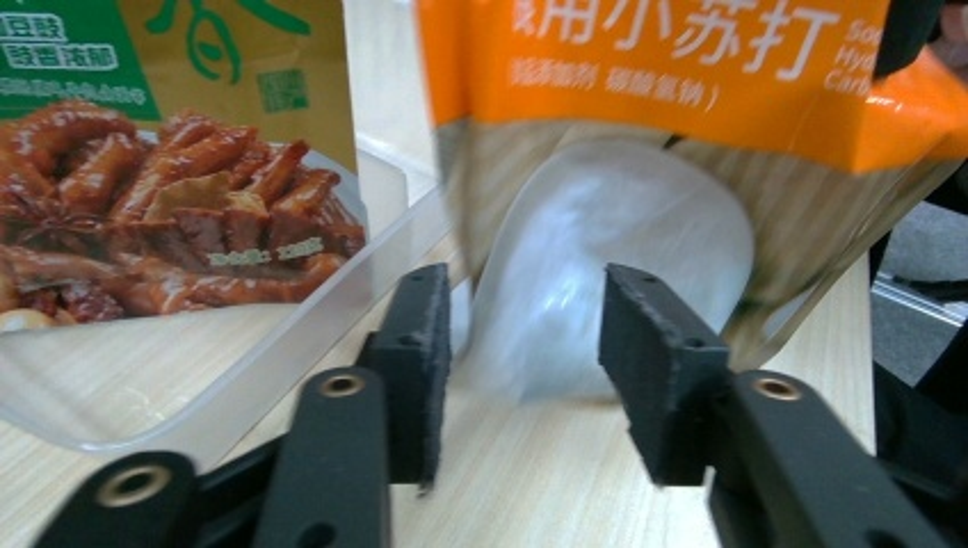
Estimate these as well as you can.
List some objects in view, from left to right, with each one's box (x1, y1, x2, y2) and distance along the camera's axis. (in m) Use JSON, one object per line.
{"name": "clear plastic container", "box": [0, 190, 450, 470], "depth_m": 0.201}
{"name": "chicken feet snack package", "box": [0, 0, 365, 329], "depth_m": 0.162}

